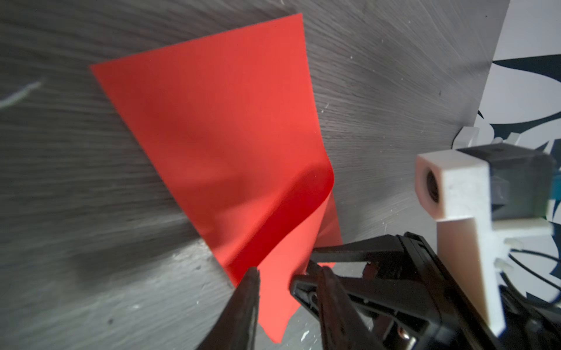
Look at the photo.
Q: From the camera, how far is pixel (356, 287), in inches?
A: 4.5 in.
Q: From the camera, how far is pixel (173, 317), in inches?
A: 4.1 in.
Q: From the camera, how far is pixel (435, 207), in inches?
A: 4.3 in.
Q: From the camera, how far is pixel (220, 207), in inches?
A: 4.1 in.
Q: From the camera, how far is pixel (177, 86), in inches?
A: 3.2 in.
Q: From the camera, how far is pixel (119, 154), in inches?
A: 3.0 in.
